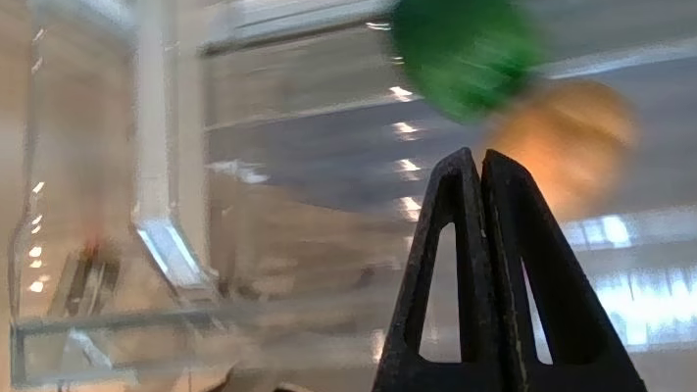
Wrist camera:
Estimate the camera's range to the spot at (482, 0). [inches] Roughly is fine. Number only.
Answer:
13
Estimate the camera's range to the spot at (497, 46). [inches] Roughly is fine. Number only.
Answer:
13
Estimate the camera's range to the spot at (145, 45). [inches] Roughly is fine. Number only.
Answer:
17
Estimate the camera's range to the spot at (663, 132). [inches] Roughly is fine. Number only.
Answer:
16
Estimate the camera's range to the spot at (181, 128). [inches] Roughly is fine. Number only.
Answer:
17
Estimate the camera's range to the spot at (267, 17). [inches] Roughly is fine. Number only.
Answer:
19
